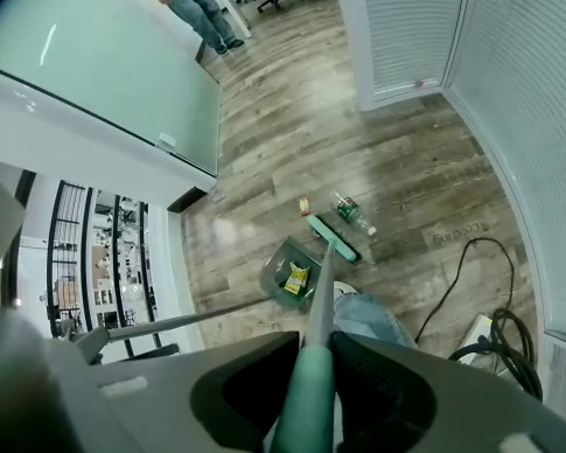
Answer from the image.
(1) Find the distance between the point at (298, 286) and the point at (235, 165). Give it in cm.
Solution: Approximately 76.3 cm.
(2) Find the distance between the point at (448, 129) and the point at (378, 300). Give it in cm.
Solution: Approximately 83.4 cm.
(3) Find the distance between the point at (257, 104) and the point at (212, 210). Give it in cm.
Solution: Approximately 73.6 cm.
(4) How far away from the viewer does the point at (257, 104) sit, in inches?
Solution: Approximately 42.2 in.
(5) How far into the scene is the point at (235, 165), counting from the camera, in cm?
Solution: Approximately 102.0 cm.
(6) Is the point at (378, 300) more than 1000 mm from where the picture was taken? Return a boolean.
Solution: False
